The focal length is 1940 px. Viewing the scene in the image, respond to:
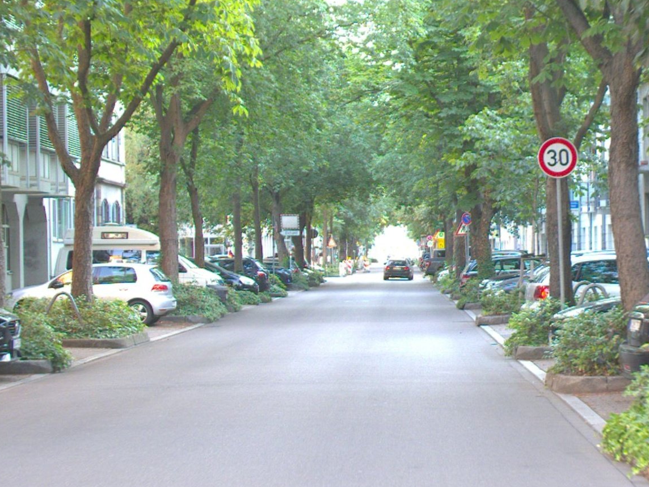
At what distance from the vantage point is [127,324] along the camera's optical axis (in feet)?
115

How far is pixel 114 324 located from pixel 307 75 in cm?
1540

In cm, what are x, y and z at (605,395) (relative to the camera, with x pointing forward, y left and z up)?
(2049, -297, -160)

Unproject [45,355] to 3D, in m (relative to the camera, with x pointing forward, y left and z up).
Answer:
(27.18, 3.88, -1.54)

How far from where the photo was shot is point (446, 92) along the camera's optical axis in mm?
55497

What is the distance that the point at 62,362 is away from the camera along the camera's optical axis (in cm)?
2707

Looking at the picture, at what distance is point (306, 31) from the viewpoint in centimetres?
4626

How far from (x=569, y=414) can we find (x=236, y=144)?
4283 cm

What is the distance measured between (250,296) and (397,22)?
35.9 feet

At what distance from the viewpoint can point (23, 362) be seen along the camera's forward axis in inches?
1047

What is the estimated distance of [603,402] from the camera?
19.7 m

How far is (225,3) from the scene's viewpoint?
33959 mm

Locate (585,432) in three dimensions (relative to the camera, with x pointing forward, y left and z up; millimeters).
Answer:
(16411, -2211, -1594)

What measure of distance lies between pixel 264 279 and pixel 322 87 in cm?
1003

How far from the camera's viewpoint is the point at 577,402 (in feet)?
65.3

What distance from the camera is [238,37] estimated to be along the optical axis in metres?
38.0
